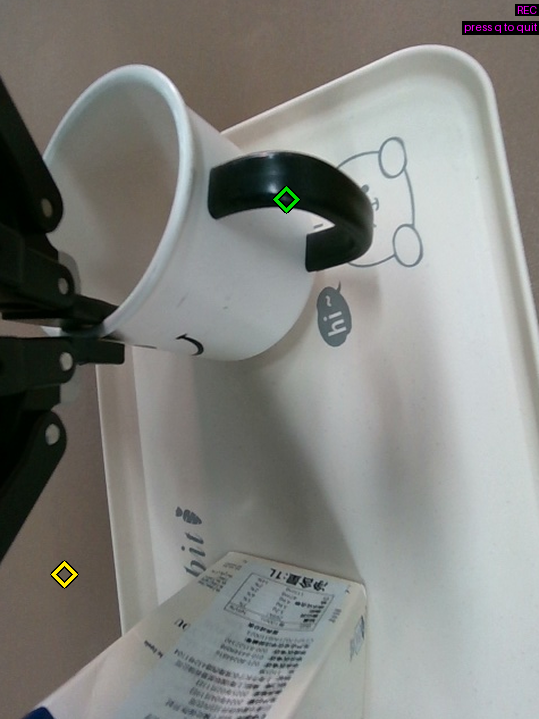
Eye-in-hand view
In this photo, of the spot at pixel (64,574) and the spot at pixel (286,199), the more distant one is the spot at pixel (64,574).
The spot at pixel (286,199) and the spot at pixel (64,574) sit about 27.7 cm from each other.
